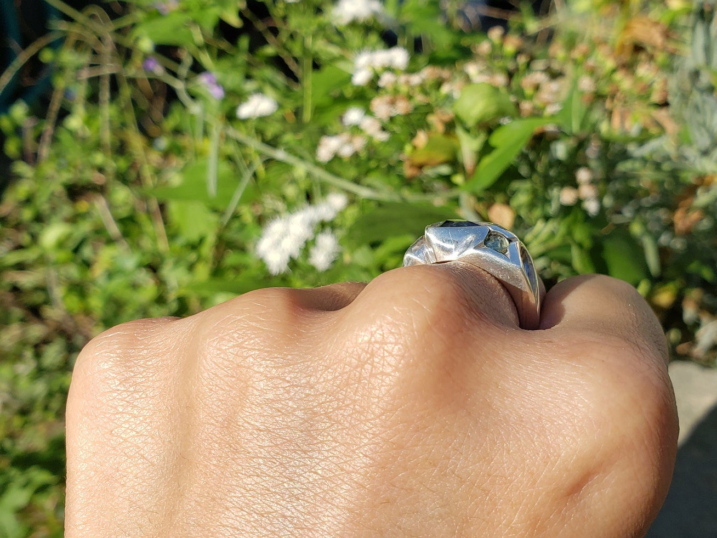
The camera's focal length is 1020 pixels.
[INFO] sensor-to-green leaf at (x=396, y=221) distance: 0.364m
